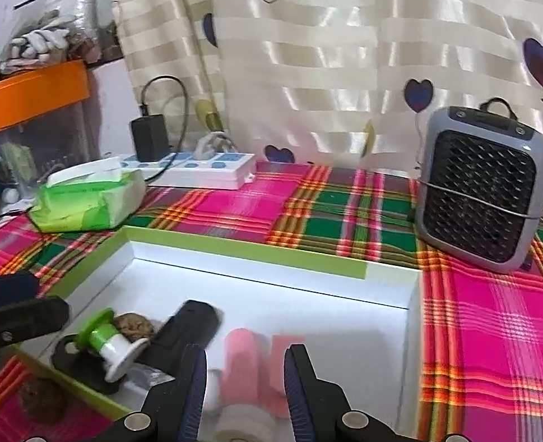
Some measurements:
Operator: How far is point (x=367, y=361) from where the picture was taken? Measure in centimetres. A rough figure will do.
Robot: The depth is 19 cm.
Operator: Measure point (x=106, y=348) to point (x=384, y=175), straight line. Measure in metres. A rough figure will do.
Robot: Roughly 0.42 m.
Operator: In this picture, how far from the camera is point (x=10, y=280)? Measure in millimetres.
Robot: Around 152 mm.
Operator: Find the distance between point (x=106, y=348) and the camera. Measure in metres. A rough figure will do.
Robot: Depth: 0.17 m.
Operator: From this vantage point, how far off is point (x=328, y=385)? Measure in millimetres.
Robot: Maybe 90 mm.
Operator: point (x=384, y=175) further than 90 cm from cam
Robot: No
